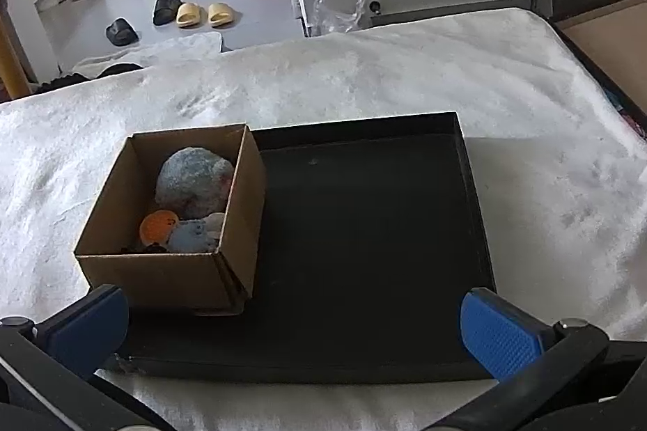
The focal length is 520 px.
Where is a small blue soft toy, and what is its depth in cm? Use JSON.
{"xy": [189, 238], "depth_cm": 47.9}
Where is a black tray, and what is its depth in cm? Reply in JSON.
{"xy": [368, 221], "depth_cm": 52.0}
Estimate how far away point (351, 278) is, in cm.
46.7
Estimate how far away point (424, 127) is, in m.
0.599
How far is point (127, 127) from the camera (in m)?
0.771
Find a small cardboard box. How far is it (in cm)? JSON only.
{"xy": [167, 273], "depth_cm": 41.8}
